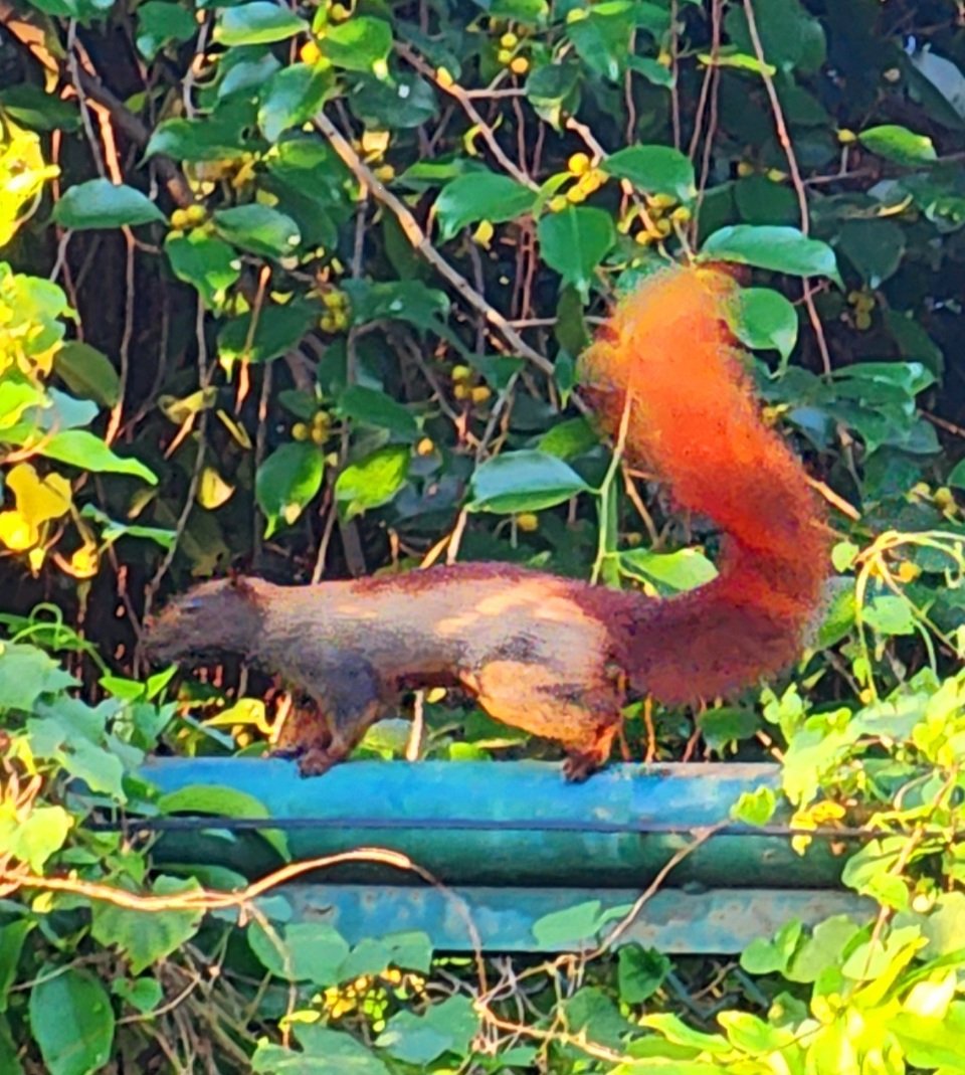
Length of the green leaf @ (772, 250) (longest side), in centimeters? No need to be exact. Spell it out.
Five centimetres
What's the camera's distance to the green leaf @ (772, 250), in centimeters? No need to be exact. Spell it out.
One hundred twelve centimetres
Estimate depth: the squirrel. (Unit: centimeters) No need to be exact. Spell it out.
Ninety-nine centimetres
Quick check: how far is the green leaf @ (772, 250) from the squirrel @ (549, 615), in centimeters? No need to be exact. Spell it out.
Twenty-two centimetres
